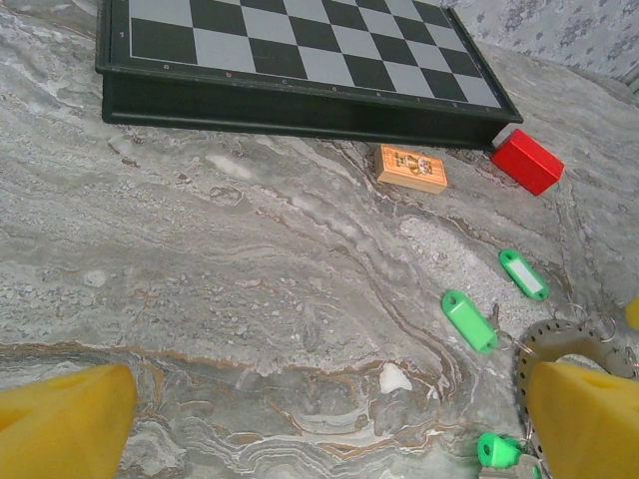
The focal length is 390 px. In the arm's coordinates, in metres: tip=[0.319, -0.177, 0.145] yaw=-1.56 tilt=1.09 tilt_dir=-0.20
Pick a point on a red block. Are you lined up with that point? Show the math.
Red block: at (535, 169)
Spot straight below the gripper: (236, 449)
Gap right in the picture ≈ 0.248 m
Gap up in the picture ≈ 0.244 m
Picture right, in the arm's axes = (cos(yaw), sin(yaw)) = (cos(-1.56), sin(-1.56)) = (0.011, -1.000)
Picture up, in the arm's axes = (-sin(yaw), cos(yaw)) = (1.000, 0.011)
Move = gap right × picture right + gap up × picture up = 0.248 × (0.011, -1.000) + 0.244 × (1.000, 0.011) = (0.247, -0.245) m
Goal = tip + move = (0.319, -0.177) + (0.247, -0.245) = (0.566, -0.422) m
Distance to move = √(0.247² + (-0.245)²) = 0.348 m
Lined up (within 0.02 m)? 0.348 ≥ 0.02, so no
